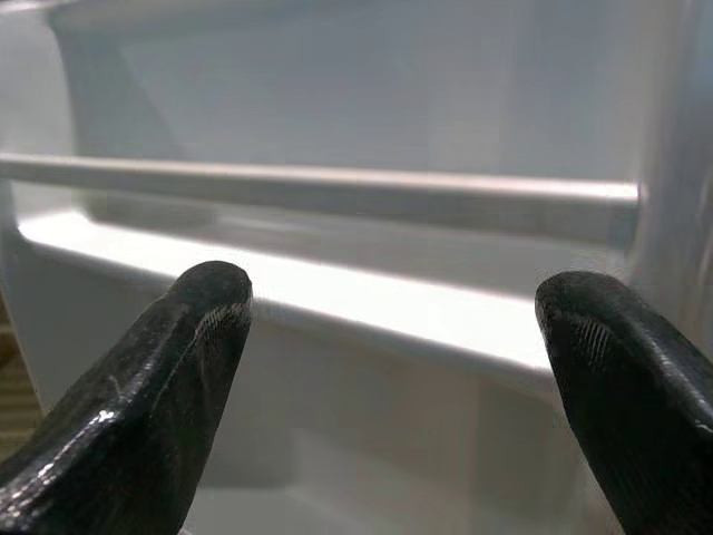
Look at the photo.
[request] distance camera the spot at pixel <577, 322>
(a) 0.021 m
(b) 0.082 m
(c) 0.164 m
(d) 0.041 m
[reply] (b) 0.082 m
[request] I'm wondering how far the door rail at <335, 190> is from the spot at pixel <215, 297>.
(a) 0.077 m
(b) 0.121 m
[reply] (a) 0.077 m
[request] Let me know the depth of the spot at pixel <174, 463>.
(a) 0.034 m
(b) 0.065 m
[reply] (b) 0.065 m
